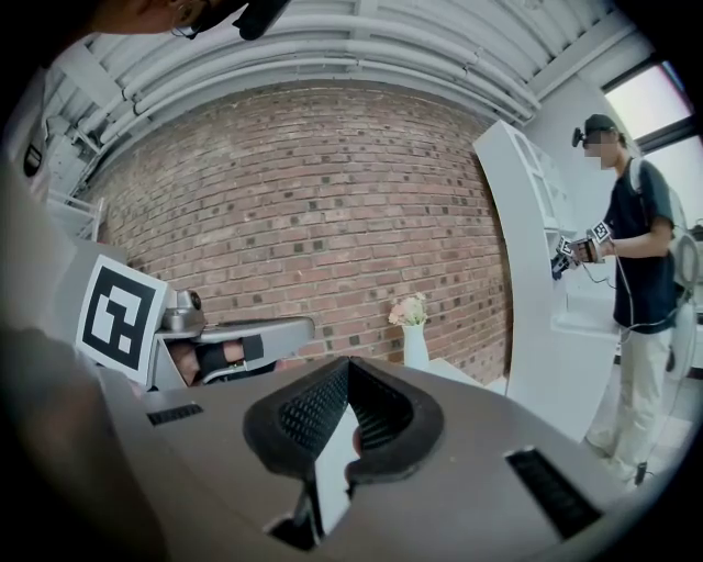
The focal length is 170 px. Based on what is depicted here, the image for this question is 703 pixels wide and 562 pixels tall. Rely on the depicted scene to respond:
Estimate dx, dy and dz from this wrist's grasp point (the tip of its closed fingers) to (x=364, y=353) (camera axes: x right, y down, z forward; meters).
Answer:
(0.054, 0.265, 0.561)

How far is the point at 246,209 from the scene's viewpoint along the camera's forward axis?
60.9cm

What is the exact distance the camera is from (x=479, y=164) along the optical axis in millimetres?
820

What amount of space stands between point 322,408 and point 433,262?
0.778 metres

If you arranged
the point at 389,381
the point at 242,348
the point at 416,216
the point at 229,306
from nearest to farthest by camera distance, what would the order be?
the point at 389,381
the point at 242,348
the point at 229,306
the point at 416,216

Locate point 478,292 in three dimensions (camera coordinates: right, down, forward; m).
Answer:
(0.677, 0.071, 0.770)

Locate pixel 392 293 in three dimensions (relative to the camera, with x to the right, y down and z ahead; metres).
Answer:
(0.169, 0.061, 0.695)

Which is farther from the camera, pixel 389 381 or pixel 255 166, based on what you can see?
pixel 255 166

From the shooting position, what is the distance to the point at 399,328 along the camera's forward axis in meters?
0.695

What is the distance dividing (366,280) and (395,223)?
292 mm

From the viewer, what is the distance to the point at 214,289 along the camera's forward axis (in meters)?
0.580

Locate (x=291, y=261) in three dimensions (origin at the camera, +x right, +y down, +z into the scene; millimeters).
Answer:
(-246, -71, 635)

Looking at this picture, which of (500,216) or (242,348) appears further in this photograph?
(500,216)

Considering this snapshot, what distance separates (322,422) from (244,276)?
0.686 m

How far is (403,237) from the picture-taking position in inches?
27.97

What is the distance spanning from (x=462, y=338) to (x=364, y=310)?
0.566 m

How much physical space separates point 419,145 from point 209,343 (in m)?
1.142

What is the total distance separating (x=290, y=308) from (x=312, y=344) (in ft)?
0.552

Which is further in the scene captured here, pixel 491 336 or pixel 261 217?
pixel 491 336

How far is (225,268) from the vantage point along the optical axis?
1.939 ft

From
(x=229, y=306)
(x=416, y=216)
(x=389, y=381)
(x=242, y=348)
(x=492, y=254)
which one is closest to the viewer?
(x=389, y=381)

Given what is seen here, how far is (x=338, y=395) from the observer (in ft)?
0.299

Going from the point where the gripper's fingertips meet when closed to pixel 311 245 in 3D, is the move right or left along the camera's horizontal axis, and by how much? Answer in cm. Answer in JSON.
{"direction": "left", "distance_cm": 16.2}

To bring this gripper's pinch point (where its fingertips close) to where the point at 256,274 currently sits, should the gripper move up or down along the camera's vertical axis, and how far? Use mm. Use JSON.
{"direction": "up", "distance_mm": 71}

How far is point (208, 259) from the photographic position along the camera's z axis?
22.74 inches

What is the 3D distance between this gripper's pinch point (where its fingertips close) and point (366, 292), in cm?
57.4

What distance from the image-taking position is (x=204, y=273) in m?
0.574
